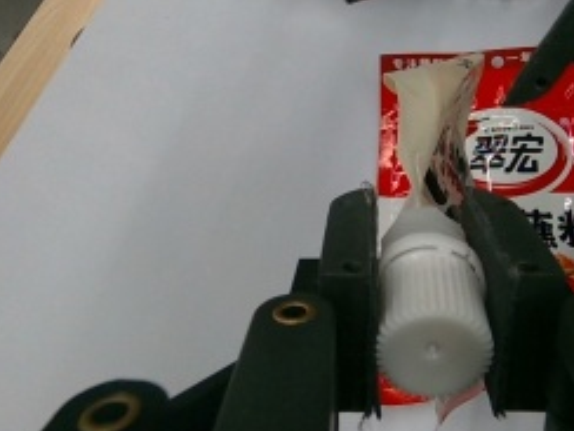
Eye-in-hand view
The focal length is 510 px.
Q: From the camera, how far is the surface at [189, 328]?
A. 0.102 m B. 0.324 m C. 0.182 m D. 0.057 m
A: B. 0.324 m
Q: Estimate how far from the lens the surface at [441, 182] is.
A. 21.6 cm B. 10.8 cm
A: B. 10.8 cm
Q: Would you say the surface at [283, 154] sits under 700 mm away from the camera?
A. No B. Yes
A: B. Yes
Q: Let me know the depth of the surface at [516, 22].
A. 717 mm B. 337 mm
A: B. 337 mm
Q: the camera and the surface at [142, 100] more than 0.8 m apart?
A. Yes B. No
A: B. No
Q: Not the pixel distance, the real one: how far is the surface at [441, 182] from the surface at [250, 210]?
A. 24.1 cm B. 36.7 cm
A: A. 24.1 cm
